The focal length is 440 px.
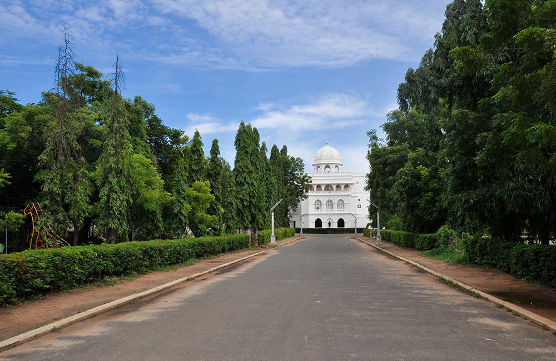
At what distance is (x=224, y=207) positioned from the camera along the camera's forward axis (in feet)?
114

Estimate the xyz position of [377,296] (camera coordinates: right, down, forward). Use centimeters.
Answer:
(233, 274, 1026)

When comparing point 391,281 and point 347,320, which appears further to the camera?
point 391,281

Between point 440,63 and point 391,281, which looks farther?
point 440,63

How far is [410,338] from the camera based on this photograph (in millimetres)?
6250

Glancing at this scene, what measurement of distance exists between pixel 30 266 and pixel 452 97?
14526 millimetres

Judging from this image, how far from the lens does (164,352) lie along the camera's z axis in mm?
5625

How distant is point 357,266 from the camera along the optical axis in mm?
18594

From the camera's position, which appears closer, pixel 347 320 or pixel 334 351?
pixel 334 351

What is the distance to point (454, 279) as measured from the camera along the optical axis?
44.0 ft

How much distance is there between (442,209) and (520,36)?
21.8 m

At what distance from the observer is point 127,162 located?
2094 centimetres

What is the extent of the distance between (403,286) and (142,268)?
8997 millimetres

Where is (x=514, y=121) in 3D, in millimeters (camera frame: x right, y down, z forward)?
(4084, -1022, 7535)

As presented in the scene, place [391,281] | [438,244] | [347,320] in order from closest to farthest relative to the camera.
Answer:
1. [347,320]
2. [391,281]
3. [438,244]

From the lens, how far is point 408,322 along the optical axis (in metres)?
7.32

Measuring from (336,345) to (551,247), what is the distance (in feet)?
28.3

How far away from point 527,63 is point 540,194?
468cm

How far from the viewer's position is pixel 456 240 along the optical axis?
22.9m

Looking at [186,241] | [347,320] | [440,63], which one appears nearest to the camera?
[347,320]

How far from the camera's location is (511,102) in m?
8.45

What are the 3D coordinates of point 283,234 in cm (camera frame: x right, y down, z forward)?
(81, 744, 6053)

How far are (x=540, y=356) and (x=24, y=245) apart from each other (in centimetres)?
3142
